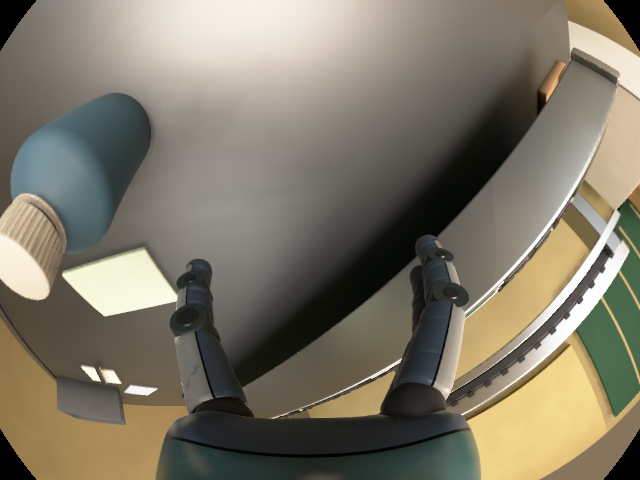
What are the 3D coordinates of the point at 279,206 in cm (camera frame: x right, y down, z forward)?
(-4.1, -3.4, 22.2)

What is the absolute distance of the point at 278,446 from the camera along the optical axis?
2.6 centimetres

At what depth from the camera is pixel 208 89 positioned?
0.392 ft

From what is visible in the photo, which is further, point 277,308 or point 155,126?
point 277,308

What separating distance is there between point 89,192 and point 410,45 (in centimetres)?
25.3

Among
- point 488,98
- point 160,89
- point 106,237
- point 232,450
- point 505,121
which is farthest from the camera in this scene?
point 505,121

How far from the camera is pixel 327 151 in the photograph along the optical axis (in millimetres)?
198

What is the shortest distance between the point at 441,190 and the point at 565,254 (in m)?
1.516

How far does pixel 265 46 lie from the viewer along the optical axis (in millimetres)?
112

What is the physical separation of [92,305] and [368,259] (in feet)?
1.427

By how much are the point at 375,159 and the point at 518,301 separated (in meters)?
1.550

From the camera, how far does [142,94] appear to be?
9.7 cm

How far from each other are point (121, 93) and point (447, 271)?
217 millimetres

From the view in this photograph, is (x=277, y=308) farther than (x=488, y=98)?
Yes

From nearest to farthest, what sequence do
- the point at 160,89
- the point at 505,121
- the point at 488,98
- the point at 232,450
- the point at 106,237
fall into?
the point at 232,450, the point at 160,89, the point at 106,237, the point at 488,98, the point at 505,121

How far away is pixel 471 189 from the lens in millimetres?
359

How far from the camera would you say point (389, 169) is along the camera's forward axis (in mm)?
244

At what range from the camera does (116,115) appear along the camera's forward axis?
0.071m

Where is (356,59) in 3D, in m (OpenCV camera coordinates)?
(0.030, -0.149, 0.141)

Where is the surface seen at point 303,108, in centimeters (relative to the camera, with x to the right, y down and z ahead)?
(-1.3, -10.7, 16.0)

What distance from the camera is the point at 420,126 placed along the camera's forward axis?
0.214 meters

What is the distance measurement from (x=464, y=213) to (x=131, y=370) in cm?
74.0
